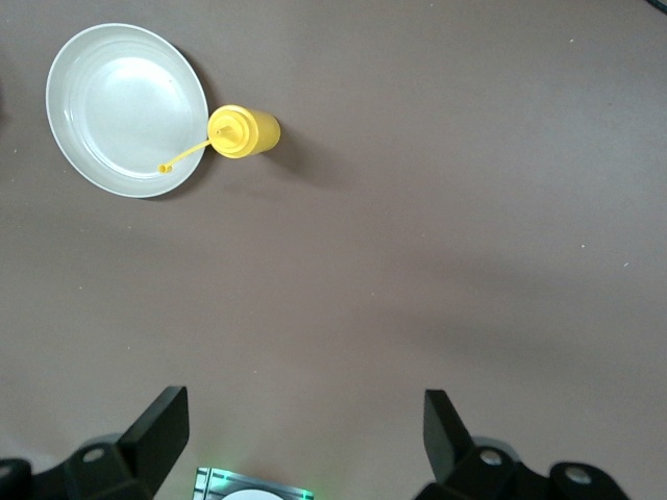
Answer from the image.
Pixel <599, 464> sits 62.0cm from the camera.
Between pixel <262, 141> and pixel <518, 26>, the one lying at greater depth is pixel <518, 26>.
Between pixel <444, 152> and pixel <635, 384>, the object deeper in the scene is pixel <635, 384>.
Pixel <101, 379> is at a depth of 61.9cm.
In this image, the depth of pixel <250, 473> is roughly 65.7cm.
